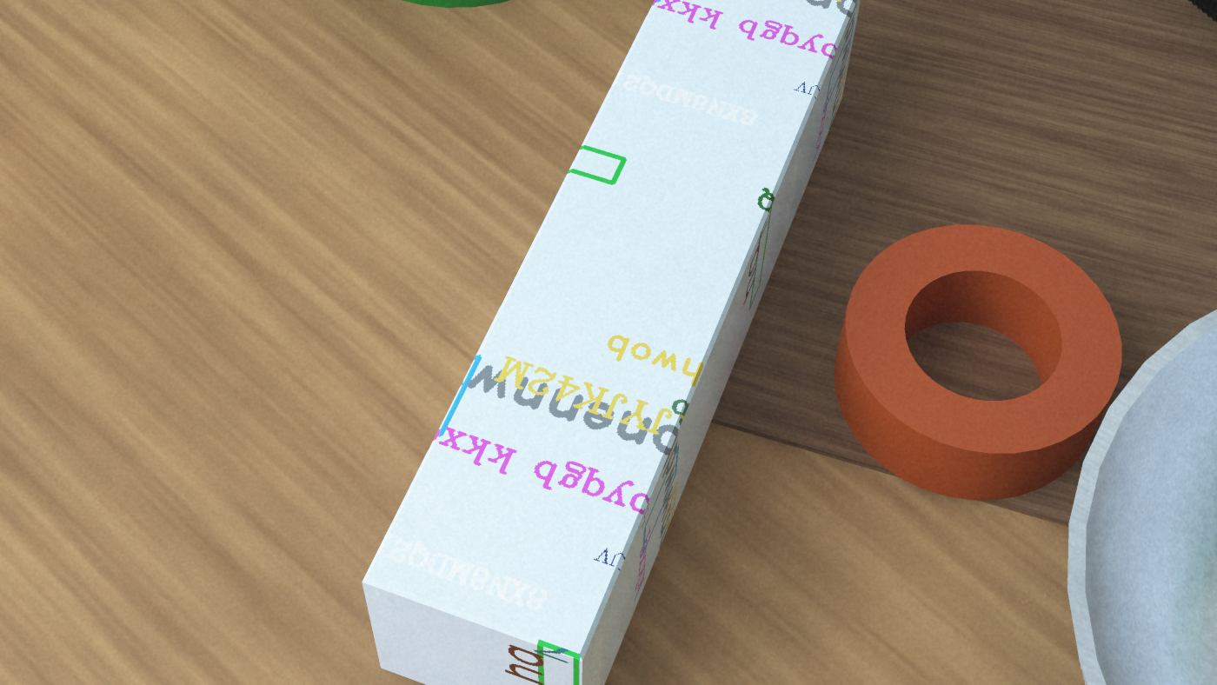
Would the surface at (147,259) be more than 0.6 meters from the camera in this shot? no
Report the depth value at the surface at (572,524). It's roughly 0.317 meters from the lens.
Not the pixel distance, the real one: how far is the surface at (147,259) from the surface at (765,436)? approx 0.142 meters
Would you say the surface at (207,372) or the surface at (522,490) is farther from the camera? The surface at (207,372) is the more distant one.
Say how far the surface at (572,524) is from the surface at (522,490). I get 0.011 meters.
